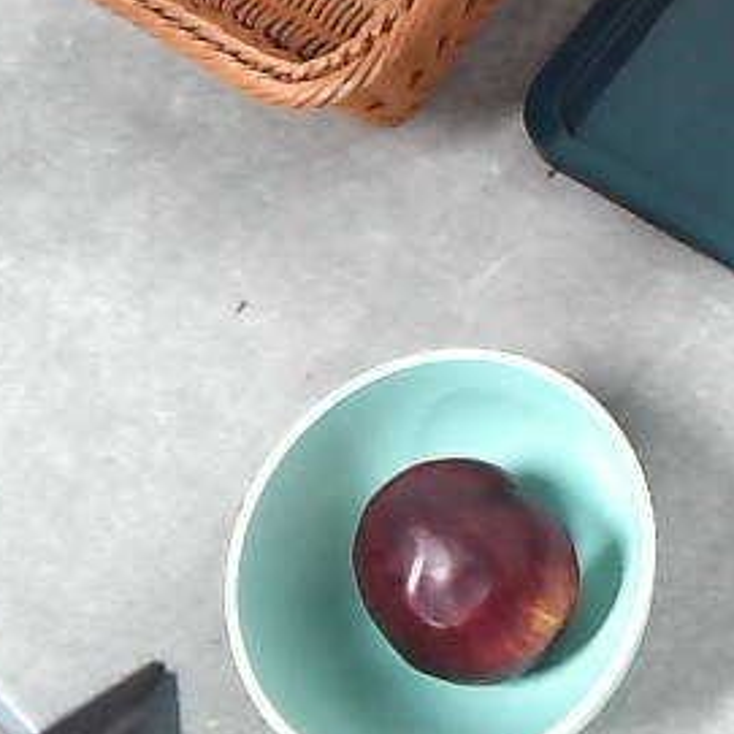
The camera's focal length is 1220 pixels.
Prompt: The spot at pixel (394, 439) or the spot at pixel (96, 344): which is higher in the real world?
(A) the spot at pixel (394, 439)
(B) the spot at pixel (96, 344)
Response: A

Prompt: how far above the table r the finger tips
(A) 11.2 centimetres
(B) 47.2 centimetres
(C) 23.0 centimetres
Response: C

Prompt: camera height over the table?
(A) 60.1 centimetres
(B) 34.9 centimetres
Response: B

